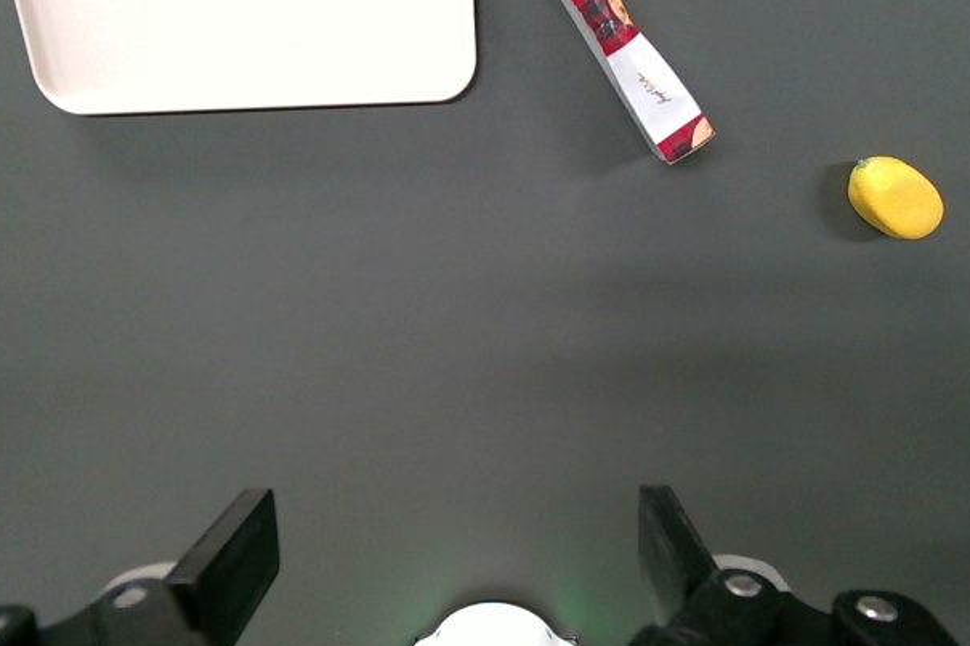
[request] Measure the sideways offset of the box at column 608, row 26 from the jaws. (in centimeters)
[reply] right: 9.9cm
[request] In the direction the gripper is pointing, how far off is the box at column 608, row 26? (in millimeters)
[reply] approx. 353mm
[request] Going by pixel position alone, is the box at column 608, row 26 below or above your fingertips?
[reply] above
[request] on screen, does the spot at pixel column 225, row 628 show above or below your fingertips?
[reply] below
